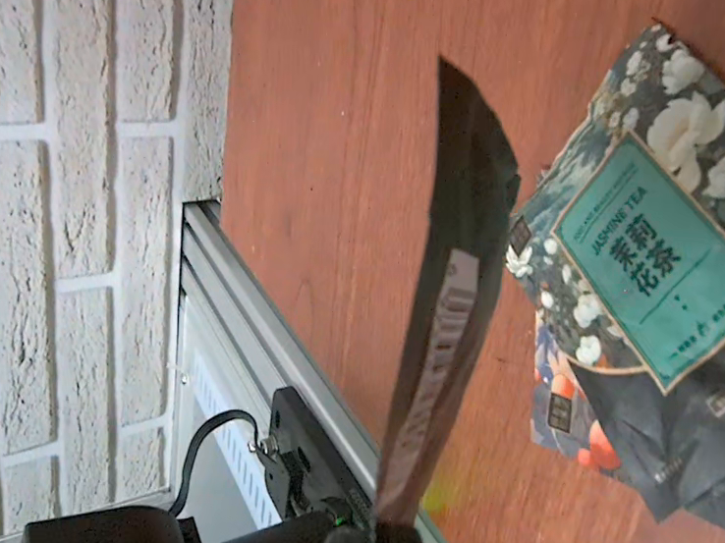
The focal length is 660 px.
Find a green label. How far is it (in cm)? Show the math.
Position in the image: (679, 285)
Opposite edges: (582, 189), (723, 342)
Size in pixels = sqrt((723 - 582)**2 + (342 - 189)**2) = 208 px
True size ~ 5.0 cm
Depth = focal length * true size / size in pixels = 660 * 5.0 / 208 = 15.9 cm
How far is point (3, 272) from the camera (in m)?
0.50
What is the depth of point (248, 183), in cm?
42.9
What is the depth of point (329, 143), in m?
0.33
